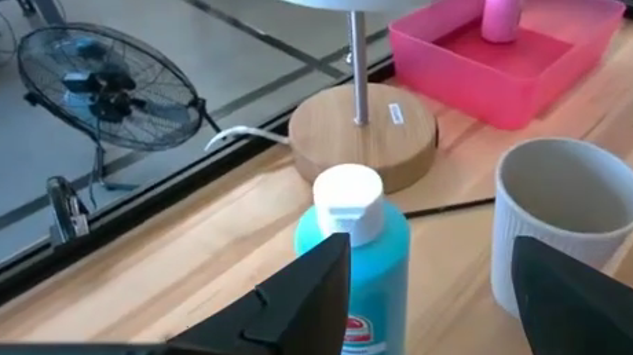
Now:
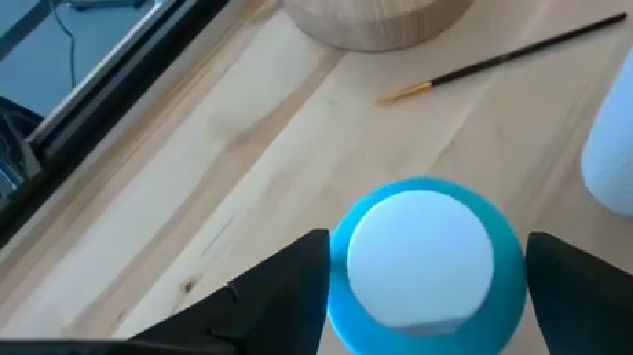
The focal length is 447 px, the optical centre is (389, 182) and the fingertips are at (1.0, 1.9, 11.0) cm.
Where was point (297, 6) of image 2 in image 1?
[304, 158]
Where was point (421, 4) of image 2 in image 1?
[386, 165]
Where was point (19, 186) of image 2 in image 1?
[67, 241]
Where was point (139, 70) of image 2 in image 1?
[179, 186]
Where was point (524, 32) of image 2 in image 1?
[457, 195]
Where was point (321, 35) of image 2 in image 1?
[315, 180]
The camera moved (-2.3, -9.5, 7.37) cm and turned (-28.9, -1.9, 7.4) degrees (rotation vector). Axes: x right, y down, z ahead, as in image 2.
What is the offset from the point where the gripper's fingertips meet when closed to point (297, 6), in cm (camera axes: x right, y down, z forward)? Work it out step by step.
Same point in image 1: (304, 158)
Lens distortion: small
Without the rotation = (304, 158) rotated by (28.9, 1.9, -7.4) degrees = (287, -82)
Shift in y = -82 - 6 = -88 px
Pixels from centre = -82 - 182 = -264 px
Depth = (focal length * move down - pixels from centre * move ahead) / shift = (447 * (-9.5) - (-264) * 7.37) / (-88) = (-4246.5 - (-1945.68)) / (-88) = -2300.82 / (-88) = 26.1 cm
Right of the camera = (x - centre x) * depth / focal length = (297 - 389) * 26.1 / 447 = -5.4 cm
Down from the camera = (y - centre y) * depth / focal length = (6 - 182) * 26.1 / 447 = -10.3 cm
Offset = (right, down, depth) - fingertips = (-5.4, -10.3, 26.1) - (1.0, 1.9, 11.0) = (-6.4, -12.2, 15.1) cm
Is that point where the fingertips would close? no
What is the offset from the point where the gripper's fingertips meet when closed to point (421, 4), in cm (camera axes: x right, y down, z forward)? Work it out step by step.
Same point in image 1: (386, 165)
Lens distortion: small
Without the rotation = (386, 165) rotated by (28.9, 1.9, -7.4) degrees = (383, -87)
Shift in y = -87 - 4 = -91 px
Pixels from centre = -87 - 182 = -269 px
Depth = (focal length * move down - pixels from centre * move ahead) / shift = (447 * (-9.5) - (-269) * 7.37) / (-91) = (-4246.5 - (-1982.53)) / (-91) = -2263.97 / (-91) = 24.9 cm
Right of the camera = (x - centre x) * depth / focal length = (421 - 389) * 24.9 / 447 = 1.8 cm
Down from the camera = (y - centre y) * depth / focal length = (4 - 182) * 24.9 / 447 = -9.9 cm
Offset = (right, down, depth) - fingertips = (1.8, -9.9, 24.9) - (1.0, 1.9, 11.0) = (0.8, -11.8, 13.9) cm
Is that point where the fingertips would close? no
